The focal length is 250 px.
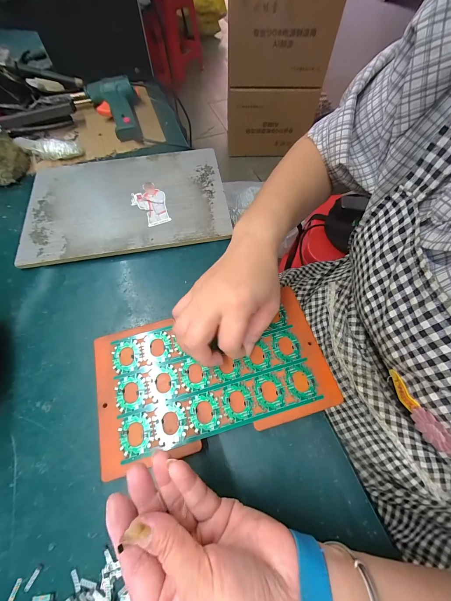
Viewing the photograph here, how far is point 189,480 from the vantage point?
0.17 m

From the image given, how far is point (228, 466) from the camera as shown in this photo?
236 millimetres

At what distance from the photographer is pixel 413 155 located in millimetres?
213

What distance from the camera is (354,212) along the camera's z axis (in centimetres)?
66.5

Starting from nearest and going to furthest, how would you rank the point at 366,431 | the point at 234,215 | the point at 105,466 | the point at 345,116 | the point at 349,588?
the point at 349,588 → the point at 105,466 → the point at 345,116 → the point at 366,431 → the point at 234,215

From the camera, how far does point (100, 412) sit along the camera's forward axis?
247 mm

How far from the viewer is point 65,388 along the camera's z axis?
269mm

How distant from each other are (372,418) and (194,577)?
0.23 metres

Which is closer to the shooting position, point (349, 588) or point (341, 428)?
point (349, 588)

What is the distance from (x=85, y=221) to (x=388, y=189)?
0.38 metres

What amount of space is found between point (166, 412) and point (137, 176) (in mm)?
357

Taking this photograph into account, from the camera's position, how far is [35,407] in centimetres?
26.0

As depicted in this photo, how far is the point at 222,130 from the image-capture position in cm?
154.7

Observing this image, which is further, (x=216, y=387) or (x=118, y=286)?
(x=118, y=286)

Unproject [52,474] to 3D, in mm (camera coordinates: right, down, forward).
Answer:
(-166, 167, 235)

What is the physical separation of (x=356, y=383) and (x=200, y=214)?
0.30 metres

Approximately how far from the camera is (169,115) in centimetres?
49.5

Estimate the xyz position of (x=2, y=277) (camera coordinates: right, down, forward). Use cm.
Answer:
(-30.0, -3.0, 33.1)

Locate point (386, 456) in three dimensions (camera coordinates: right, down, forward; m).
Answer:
(0.177, 0.171, 0.269)

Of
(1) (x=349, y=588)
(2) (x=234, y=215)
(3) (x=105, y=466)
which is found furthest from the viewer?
(2) (x=234, y=215)

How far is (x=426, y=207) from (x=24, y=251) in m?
0.46

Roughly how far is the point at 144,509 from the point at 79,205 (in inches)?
15.22

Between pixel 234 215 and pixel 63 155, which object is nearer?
pixel 63 155
